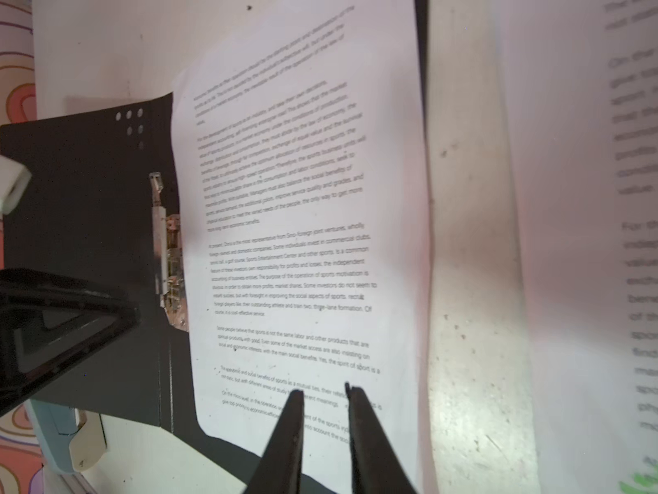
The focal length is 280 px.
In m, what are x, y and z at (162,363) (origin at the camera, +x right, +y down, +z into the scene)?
(-0.172, 0.113, 0.283)

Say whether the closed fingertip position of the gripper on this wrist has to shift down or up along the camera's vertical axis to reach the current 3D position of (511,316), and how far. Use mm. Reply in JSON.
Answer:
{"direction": "up", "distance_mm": 20}

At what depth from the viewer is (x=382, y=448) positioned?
2.64 inches

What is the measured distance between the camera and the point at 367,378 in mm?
165

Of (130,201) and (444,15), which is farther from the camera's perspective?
(130,201)

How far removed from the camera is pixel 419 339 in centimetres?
14.9

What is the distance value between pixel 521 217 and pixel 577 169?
0.083 feet

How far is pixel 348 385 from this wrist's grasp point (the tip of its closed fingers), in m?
0.08

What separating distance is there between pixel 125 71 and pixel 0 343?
28.0 centimetres

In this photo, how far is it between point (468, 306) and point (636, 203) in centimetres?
7.1

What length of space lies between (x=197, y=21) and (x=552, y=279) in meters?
0.30

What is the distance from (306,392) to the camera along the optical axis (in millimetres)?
189

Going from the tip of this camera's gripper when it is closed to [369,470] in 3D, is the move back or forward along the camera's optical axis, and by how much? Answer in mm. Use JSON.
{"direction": "back", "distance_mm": 33}

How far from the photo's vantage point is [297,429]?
75mm

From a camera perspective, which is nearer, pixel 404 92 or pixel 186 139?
pixel 404 92

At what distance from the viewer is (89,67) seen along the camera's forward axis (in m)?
0.34

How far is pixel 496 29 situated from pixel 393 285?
0.12 m

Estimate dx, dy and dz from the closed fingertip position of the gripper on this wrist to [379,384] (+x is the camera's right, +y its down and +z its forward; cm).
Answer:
(3.2, 2.5, 6.7)

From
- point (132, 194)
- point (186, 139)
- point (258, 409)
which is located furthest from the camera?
point (132, 194)

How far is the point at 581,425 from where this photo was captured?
11.8 centimetres

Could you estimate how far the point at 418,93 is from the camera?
14.4 cm

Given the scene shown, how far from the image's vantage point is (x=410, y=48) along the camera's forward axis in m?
0.14

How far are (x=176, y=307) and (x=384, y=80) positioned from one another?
250mm

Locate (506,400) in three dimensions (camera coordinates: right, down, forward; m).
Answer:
(0.083, 0.067, 0.131)

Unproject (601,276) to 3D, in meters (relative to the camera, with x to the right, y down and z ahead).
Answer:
(0.109, 0.011, 0.112)

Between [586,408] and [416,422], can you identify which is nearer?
[586,408]

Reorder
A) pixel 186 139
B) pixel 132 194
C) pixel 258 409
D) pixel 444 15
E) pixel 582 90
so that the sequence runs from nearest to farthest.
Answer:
pixel 582 90 → pixel 444 15 → pixel 258 409 → pixel 186 139 → pixel 132 194
